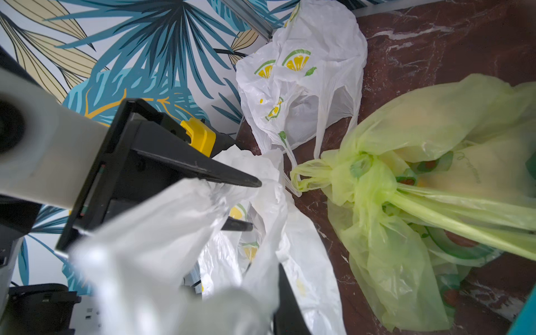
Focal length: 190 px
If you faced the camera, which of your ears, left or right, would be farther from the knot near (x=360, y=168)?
right
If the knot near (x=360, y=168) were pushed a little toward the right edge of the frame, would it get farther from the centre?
yes
